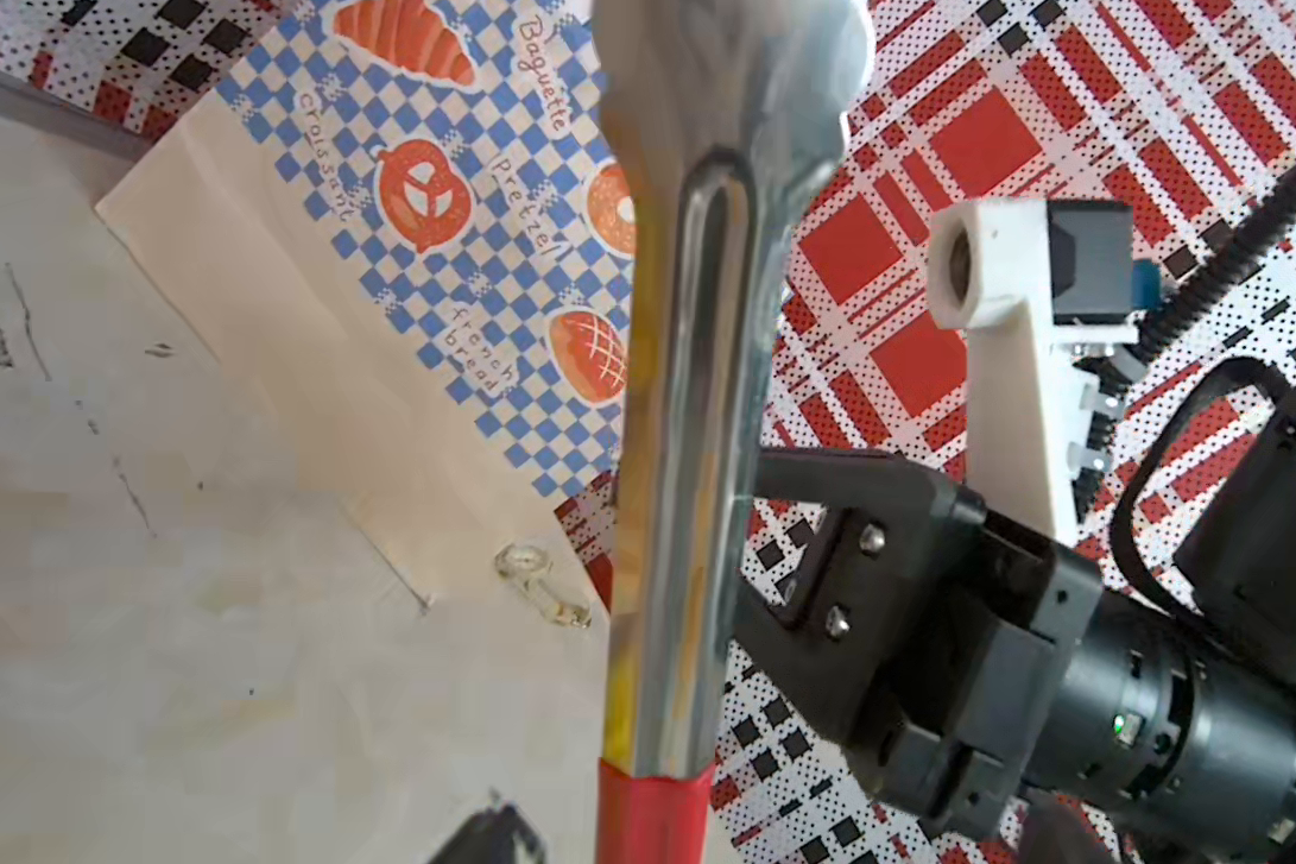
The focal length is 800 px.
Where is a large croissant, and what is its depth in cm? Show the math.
Pixel: (392, 26)
Edges: (364, 0), (474, 72)
Apparent size = sqrt((474 - 364)^2 + (72 - 0)^2) = 131 px
Physical size ≈ 6.3 cm
Distance from the camera = focal length * physical size / apparent size = 800 * 6.3 / 131 = 38.5 cm
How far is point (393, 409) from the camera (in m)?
0.459
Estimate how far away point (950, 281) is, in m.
0.220
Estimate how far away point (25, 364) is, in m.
0.356
